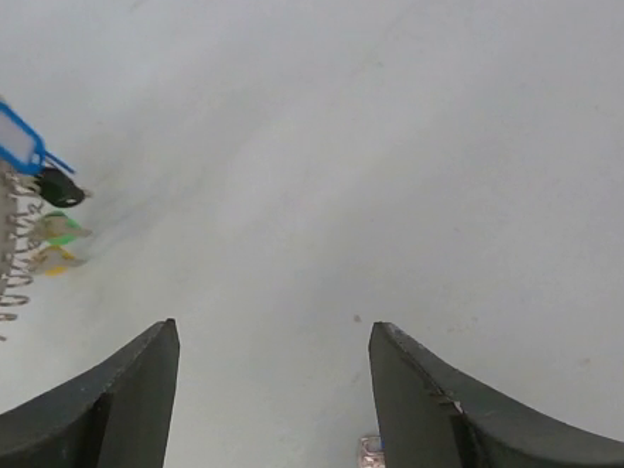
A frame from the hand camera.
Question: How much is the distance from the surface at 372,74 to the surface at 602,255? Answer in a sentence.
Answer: The segment joining the surface at 372,74 and the surface at 602,255 has a length of 20.4 centimeters.

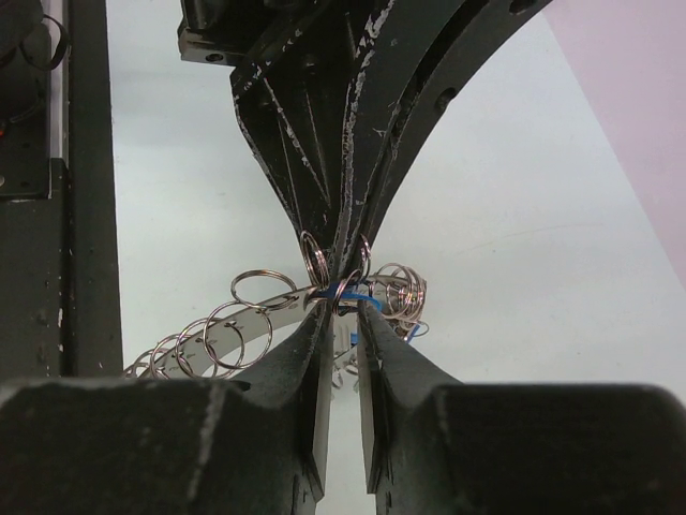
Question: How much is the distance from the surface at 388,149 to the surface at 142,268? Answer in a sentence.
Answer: The segment joining the surface at 388,149 and the surface at 142,268 has a length of 30.4 centimeters.

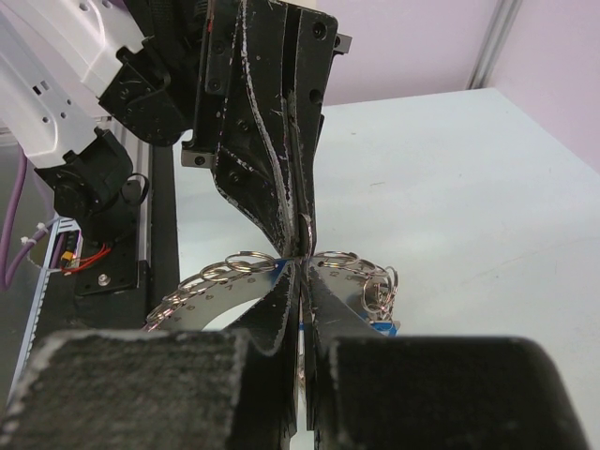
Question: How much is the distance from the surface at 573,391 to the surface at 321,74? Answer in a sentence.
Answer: The segment joining the surface at 573,391 and the surface at 321,74 has a length of 41.3 centimeters.

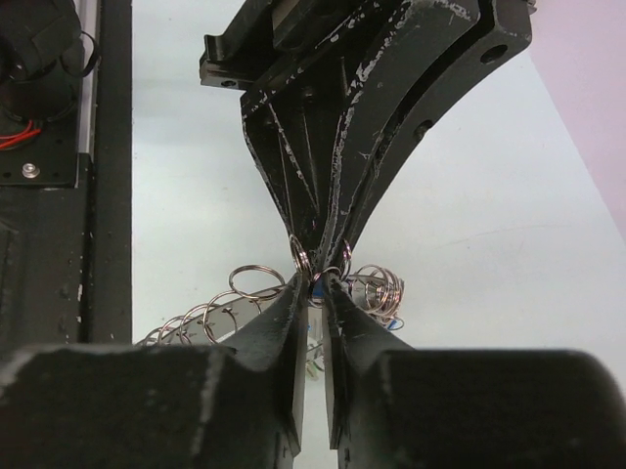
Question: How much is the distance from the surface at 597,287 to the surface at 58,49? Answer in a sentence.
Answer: The segment joining the surface at 597,287 and the surface at 58,49 has a length of 70.2 centimeters.

